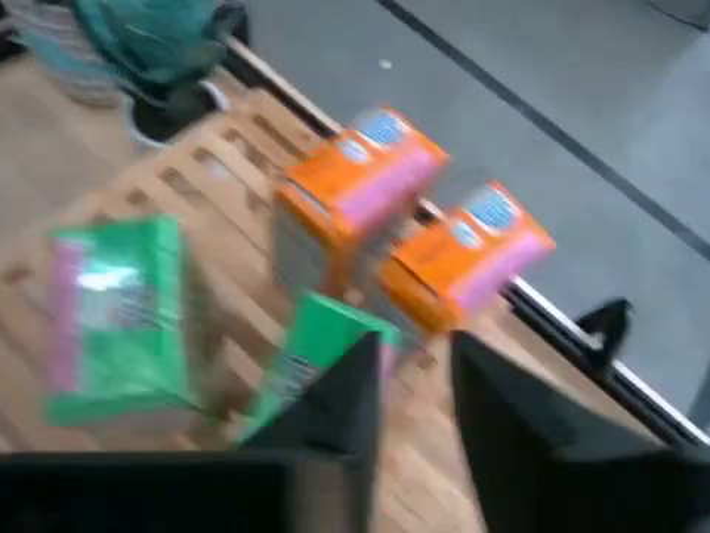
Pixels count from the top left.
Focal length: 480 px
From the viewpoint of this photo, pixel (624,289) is 150 cm away.
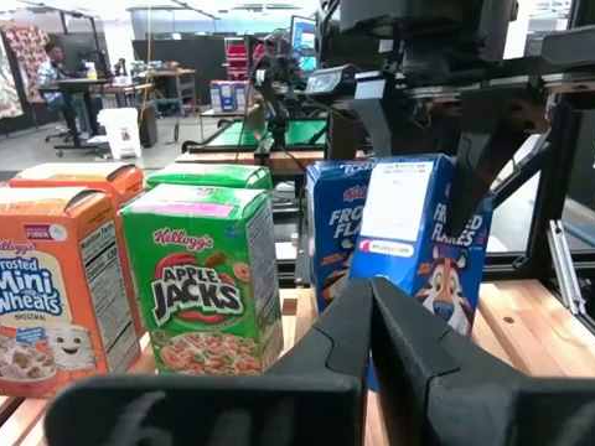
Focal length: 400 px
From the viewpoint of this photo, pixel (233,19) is 548 cm away.
